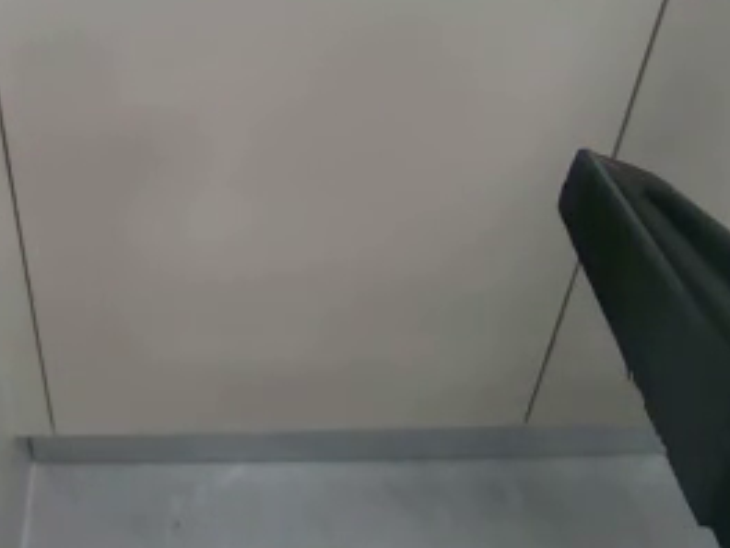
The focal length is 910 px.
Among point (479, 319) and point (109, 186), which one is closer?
point (109, 186)

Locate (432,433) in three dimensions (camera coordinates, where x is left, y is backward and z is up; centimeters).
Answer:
(-5.6, -86.0, -14.3)

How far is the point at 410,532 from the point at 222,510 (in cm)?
16.7

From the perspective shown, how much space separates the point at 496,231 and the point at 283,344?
17.3 cm

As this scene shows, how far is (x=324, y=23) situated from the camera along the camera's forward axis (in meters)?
0.51

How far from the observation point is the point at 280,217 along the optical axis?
0.60 m

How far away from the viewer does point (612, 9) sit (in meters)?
0.55

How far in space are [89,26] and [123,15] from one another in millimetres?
20

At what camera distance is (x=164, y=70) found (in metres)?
0.51

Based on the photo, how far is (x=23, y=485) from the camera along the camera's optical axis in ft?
2.46

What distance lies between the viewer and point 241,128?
545mm

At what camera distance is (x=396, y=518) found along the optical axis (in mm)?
842

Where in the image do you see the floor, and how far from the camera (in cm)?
(341,543), 81.7 cm

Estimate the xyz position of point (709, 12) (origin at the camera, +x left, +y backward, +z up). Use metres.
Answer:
(-0.194, -0.563, 0.152)

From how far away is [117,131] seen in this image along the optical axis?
524 millimetres

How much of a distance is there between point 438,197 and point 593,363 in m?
0.23

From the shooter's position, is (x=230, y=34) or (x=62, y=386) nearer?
(x=230, y=34)
